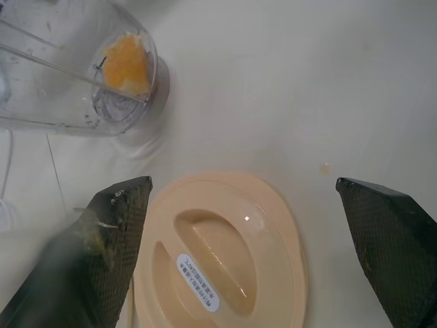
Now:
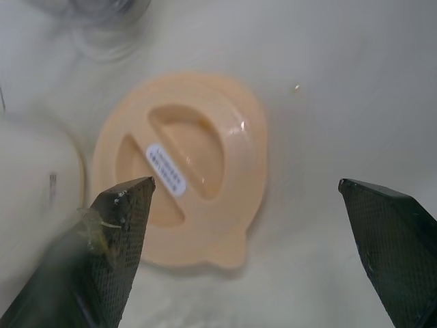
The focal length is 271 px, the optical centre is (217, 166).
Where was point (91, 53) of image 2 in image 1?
[125, 152]
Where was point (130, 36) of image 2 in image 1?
[154, 132]
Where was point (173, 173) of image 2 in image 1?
[205, 287]
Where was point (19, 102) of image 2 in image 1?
[75, 203]
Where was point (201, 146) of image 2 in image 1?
[231, 251]
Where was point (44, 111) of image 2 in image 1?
hidden
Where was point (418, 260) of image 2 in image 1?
on the gripper
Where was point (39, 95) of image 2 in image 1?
[89, 195]
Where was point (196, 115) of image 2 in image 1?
[220, 218]
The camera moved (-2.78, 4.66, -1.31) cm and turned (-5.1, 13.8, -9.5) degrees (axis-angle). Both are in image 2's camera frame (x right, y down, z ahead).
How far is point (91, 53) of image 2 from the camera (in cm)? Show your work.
Match in image 1: (125, 152)
Lens distortion: small
Without the rotation = (125, 152) rotated by (5.1, -13.8, 9.5) degrees = (49, 101)
Parallax in y = 101 - 53 = 48 px
Pixels from centre = 101 - 166 = -65 px
Depth = (focal length * move down - pixels from centre * move ahead) / parallax = (271 * 4.66 - (-65) * (-1.31)) / 48 = (1262.86 - 85.15) / 48 = 1177.71 / 48 = 24.5 cm
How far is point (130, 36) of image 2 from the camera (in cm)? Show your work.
Match in image 1: (154, 132)
Lens distortion: small
Without the rotation = (154, 132) rotated by (5.1, -13.8, 9.5) degrees = (88, 86)
Parallax in y = 86 - 36 = 50 px
Pixels from centre = 86 - 166 = -80 px
Depth = (focal length * move down - pixels from centre * move ahead) / parallax = (271 * 4.66 - (-80) * (-1.31)) / 50 = (1262.86 - 104.8) / 50 = 1158.06 / 50 = 23.2 cm
